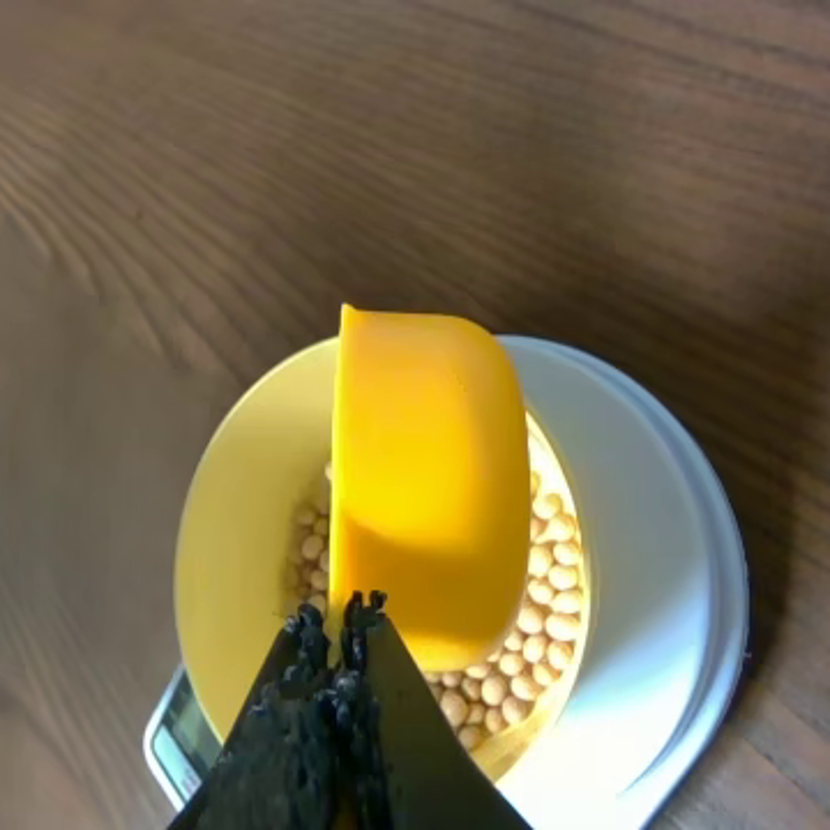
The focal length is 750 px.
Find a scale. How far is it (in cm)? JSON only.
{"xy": [600, 771], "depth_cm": 18.4}
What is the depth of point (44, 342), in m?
0.441
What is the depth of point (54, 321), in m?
0.439
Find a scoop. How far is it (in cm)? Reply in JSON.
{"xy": [429, 464], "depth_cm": 11.3}
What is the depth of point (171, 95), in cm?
42.2
